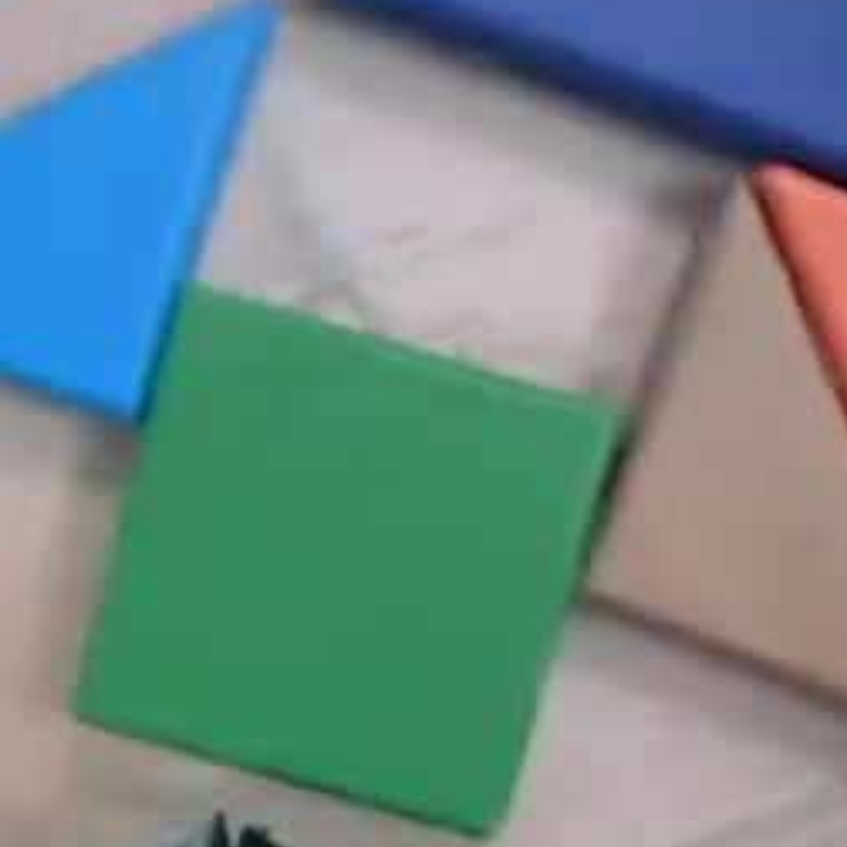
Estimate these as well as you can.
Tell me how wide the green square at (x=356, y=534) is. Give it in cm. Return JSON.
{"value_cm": 3.4}

